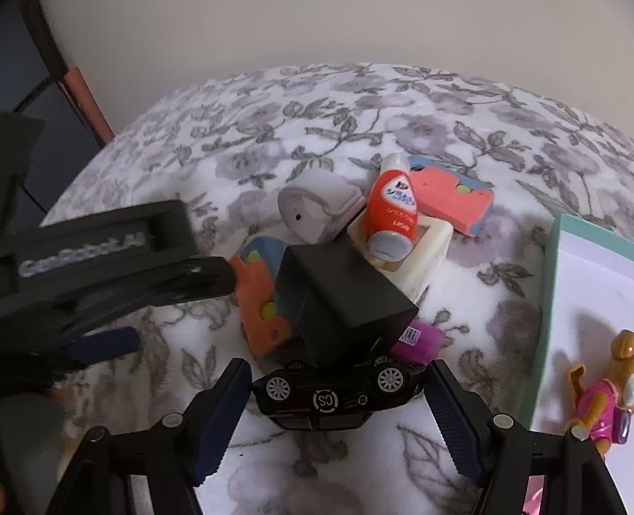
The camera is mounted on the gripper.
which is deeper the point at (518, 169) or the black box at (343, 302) the point at (518, 169)
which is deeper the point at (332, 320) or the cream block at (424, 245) the cream block at (424, 245)
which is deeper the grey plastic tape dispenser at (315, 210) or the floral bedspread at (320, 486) the grey plastic tape dispenser
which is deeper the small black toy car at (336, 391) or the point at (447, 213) the point at (447, 213)
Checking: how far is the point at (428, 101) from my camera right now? 0.277 m
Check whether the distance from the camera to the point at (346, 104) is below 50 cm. yes
